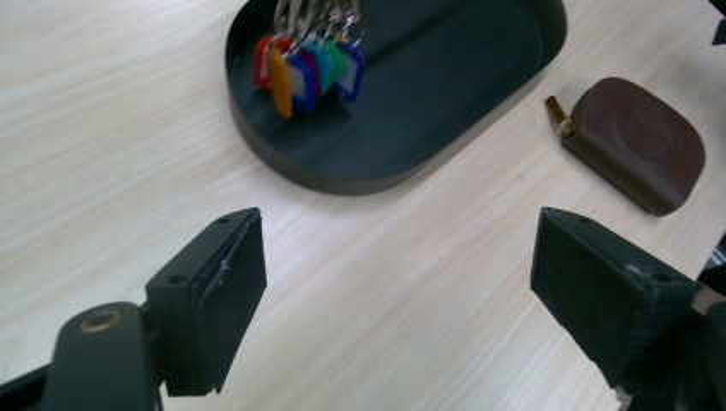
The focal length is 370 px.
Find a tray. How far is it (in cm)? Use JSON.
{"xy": [454, 52], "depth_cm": 30.0}
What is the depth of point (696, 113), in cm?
35.8
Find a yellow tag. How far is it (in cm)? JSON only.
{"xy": [281, 81], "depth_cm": 21.6}
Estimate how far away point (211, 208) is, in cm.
21.4
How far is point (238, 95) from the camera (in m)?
0.240
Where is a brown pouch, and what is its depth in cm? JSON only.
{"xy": [629, 136], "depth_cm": 28.3}
